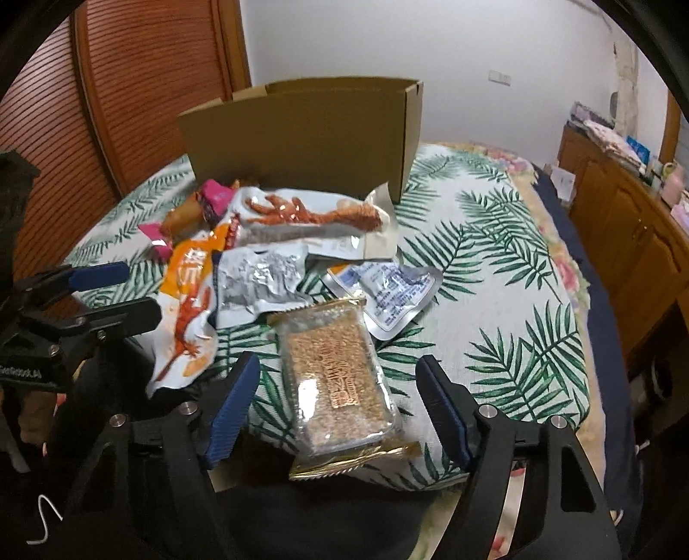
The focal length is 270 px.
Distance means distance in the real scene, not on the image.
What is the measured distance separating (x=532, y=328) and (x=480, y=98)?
2.037 m

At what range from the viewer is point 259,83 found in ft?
5.629

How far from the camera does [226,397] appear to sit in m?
0.078

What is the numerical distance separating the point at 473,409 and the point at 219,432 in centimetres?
8.1

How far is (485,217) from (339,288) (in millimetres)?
189

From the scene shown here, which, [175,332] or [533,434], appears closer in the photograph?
[533,434]

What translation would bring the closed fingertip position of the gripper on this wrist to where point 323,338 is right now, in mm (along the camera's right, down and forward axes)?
(-9, -6, 22)

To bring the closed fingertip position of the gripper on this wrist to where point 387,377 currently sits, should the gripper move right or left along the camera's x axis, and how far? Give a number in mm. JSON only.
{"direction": "right", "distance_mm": 28}

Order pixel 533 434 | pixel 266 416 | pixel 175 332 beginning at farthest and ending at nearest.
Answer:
pixel 175 332 → pixel 266 416 → pixel 533 434

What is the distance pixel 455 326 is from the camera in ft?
0.555

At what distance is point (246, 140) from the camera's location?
267 mm

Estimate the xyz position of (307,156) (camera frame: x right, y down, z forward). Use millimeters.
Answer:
(-33, -142, 265)

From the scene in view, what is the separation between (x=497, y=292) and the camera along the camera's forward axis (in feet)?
0.607

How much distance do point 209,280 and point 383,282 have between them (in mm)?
127

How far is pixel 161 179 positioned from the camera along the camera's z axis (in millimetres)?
415

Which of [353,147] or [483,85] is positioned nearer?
[353,147]

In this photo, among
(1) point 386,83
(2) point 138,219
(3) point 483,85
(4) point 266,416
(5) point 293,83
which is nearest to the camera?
(4) point 266,416

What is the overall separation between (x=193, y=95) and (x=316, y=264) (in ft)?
3.715

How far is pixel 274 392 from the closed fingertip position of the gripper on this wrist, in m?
0.049

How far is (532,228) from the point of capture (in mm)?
240

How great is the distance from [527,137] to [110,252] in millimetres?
2380

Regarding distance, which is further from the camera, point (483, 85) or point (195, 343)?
point (483, 85)

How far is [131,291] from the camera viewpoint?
8.12 inches

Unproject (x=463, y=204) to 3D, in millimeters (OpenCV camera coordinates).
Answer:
(146, -93, 272)

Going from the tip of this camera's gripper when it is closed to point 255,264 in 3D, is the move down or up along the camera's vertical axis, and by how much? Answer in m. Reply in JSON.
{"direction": "up", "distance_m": 0.053}

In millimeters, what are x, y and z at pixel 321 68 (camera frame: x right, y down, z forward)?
(-125, -1664, 1531)

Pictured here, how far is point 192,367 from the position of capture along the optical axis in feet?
0.468
